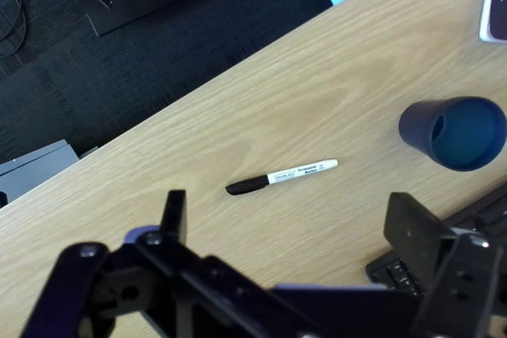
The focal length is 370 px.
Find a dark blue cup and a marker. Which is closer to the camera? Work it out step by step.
Dark blue cup: pixel (455, 127), depth ≈ 38.0 cm
Marker: pixel (252, 184), depth ≈ 45.4 cm
Compare the depths: 38.0 < 45.4
Answer: dark blue cup
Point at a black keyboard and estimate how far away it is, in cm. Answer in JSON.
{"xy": [502, 215], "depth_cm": 45.9}
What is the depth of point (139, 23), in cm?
111.4
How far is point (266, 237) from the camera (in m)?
0.48
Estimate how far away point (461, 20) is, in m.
0.42
